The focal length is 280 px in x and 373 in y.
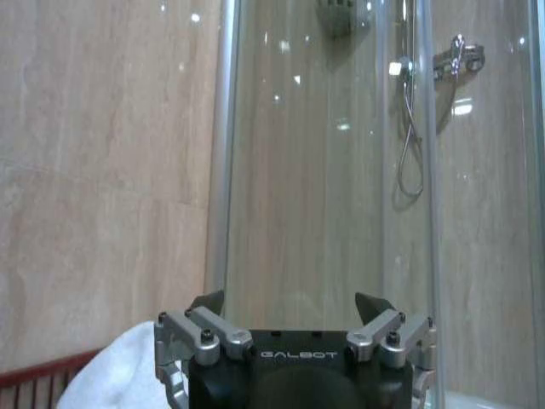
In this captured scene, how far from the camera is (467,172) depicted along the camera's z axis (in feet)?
3.792

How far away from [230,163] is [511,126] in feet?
3.722

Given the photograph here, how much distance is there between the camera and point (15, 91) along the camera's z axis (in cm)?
38.1

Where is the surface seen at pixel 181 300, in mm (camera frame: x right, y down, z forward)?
(-204, 150, 595)

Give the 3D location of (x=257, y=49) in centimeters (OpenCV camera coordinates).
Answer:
(-5.2, -32.5, 75.9)

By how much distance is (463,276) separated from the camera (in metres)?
1.119

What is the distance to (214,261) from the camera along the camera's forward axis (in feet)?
2.188

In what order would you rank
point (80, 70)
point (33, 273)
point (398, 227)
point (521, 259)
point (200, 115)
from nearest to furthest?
point (33, 273)
point (80, 70)
point (398, 227)
point (200, 115)
point (521, 259)

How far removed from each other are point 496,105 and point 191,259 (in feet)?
4.178

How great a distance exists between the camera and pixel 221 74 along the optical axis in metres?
0.733

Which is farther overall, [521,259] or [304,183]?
[521,259]

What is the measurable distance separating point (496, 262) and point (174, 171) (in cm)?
120.2

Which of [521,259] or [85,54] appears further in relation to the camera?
[521,259]

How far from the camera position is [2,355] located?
358 millimetres

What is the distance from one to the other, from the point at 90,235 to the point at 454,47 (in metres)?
1.397

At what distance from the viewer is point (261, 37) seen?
2.499 ft

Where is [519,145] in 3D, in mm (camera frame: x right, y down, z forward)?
(952, -183, 1075)

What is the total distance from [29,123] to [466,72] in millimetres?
1471

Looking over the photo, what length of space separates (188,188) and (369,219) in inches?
15.53

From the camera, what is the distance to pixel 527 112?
3.496 ft

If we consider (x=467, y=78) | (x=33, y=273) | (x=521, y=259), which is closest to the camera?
(x=33, y=273)

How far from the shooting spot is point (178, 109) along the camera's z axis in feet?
2.016

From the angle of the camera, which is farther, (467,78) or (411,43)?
(467,78)
